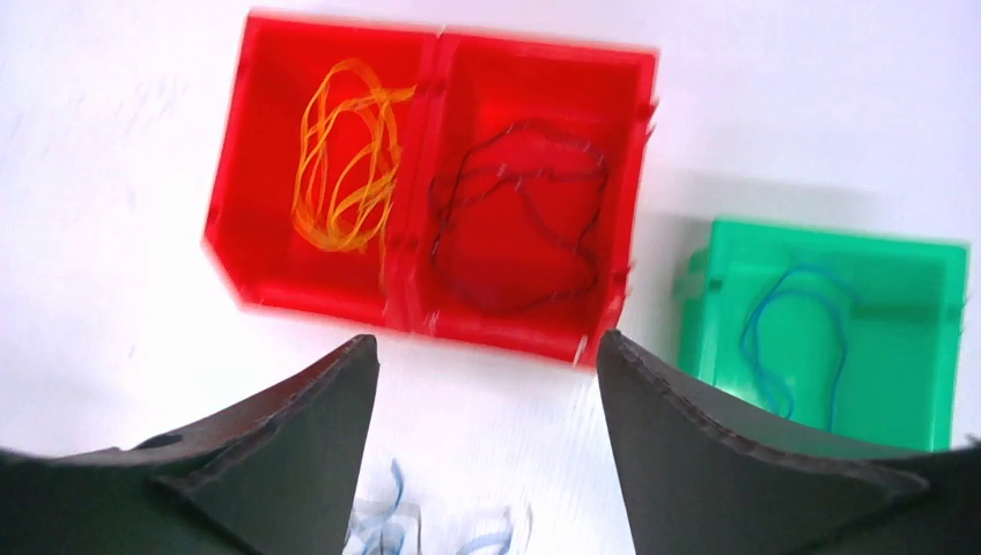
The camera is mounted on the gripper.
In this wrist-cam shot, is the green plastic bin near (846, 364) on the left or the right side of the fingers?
Right.
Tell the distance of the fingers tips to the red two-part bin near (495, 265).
0.197 meters.
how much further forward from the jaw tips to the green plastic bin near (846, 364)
0.074 meters.
